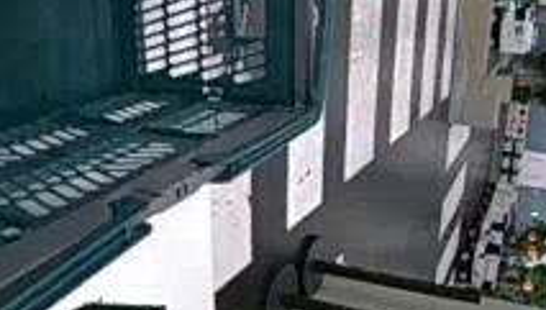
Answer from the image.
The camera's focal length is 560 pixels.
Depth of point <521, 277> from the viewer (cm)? 959 centimetres
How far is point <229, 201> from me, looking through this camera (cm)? 213 centimetres
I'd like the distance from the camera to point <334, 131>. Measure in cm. 300 centimetres
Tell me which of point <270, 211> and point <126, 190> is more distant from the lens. Point <270, 211>
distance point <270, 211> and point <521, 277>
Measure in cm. 870 centimetres
